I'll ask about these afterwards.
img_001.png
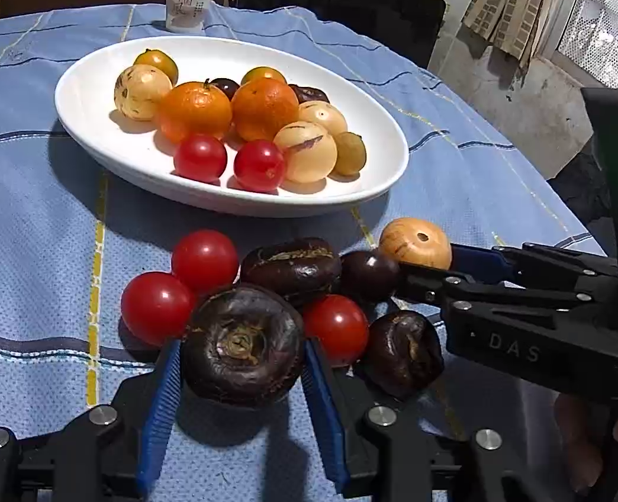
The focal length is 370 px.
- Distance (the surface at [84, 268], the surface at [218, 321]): 8.1cm.
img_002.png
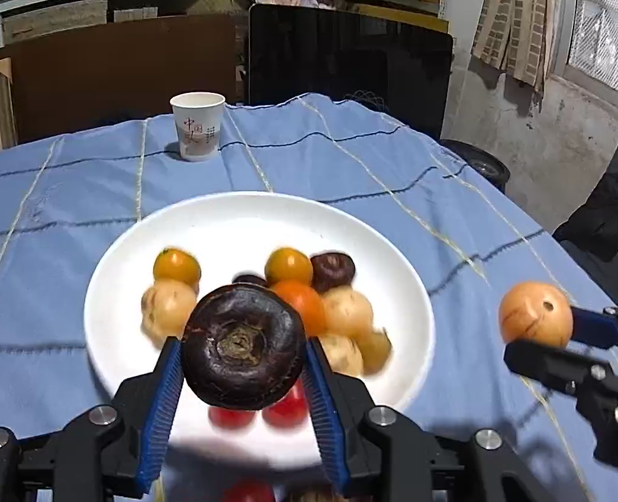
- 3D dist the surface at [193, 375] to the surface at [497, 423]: 24.0cm.
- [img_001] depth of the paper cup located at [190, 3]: 38.6cm.
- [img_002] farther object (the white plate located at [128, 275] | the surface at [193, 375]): The white plate located at [128, 275].
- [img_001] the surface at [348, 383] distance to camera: 9.1cm.
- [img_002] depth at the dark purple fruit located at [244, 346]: 10.9cm.
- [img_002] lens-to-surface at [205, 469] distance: 18.3cm.
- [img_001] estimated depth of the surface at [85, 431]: 6.0cm.
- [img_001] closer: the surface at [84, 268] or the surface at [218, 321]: The surface at [218, 321].
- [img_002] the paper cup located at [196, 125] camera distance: 43.4cm.
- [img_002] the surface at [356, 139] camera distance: 58.7cm.
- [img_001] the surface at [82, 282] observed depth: 13.8cm.
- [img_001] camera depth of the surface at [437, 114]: 39.5cm.
